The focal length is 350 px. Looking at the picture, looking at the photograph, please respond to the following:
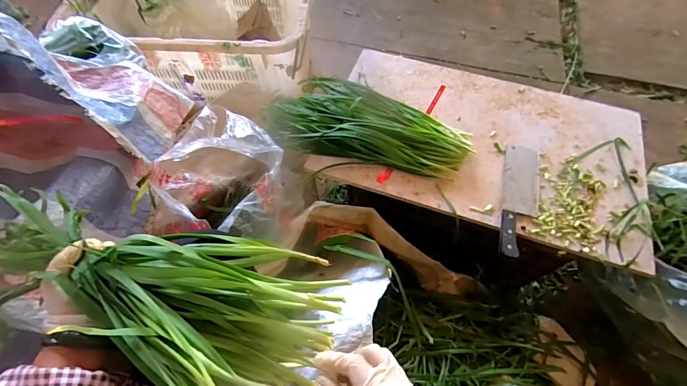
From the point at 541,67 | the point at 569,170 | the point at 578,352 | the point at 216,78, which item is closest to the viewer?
the point at 569,170

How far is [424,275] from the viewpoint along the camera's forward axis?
2.436 feet

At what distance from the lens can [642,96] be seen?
4.413 ft

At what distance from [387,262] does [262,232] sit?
0.242 metres

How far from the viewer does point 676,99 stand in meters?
1.357

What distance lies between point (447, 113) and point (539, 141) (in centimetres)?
21.2

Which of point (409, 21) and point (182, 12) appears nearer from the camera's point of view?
point (182, 12)

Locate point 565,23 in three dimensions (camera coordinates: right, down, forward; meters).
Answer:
(1.033, -0.788, 1.605)

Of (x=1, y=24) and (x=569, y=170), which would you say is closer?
(x=1, y=24)

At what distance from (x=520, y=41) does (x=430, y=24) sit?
387 mm

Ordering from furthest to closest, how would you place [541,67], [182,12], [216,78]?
[541,67] → [182,12] → [216,78]

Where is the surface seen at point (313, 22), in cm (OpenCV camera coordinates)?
(-13.0, -73.4, 149.0)

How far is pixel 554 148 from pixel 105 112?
914mm

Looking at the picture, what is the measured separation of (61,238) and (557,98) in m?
1.007

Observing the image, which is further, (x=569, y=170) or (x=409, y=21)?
(x=409, y=21)

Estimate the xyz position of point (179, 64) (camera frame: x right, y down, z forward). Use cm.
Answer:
(-45.5, -35.6, 96.0)

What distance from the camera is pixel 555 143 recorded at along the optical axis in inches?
30.18

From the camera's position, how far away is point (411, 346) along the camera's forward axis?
676 millimetres

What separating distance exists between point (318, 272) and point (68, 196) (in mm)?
479

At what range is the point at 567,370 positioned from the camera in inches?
30.86

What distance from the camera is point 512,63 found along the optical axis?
1.390 meters

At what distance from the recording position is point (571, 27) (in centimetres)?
157.9

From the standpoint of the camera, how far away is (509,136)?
0.771 meters
